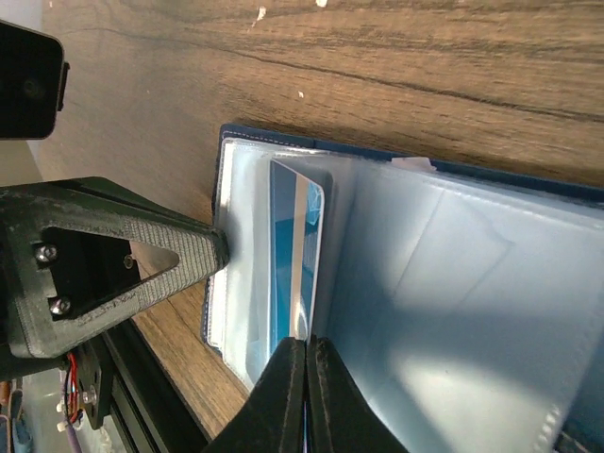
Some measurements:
### Which object, point (17, 19) or point (79, 320), has more distance to the camera? Format: JSON
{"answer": "point (17, 19)"}

### Which object, point (164, 396) or point (480, 19), has more distance to the camera? Format: JSON
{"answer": "point (164, 396)"}

### Tell me the distance from the viewpoint to point (530, 411). In millimeters, please. Format: JSON
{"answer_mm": 65}

### i need the depth for point (564, 188)
In millimeters, please. Format: JSON
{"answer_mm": 75}

### distance from camera to point (541, 415) in millimeters? Format: JSON
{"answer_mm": 64}

### What is the direct line distance between point (79, 320) and point (541, 415) in millimeters? Format: JSON
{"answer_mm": 147}

### Not the pixel distance, the real one: how far is point (530, 411) from point (564, 188) in millimeters? Format: JSON
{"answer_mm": 44}

